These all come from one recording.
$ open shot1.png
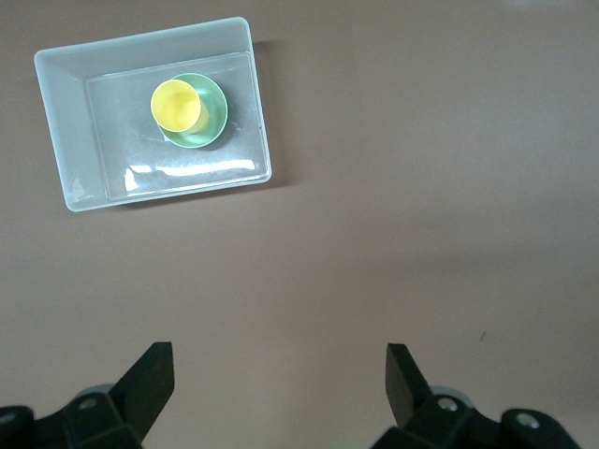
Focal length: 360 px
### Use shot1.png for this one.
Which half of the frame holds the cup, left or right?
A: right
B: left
B: left

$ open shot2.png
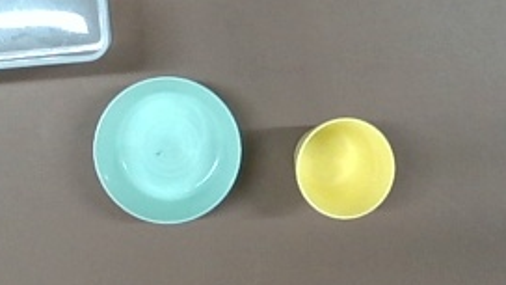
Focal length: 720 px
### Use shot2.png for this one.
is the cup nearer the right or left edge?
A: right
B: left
A: right

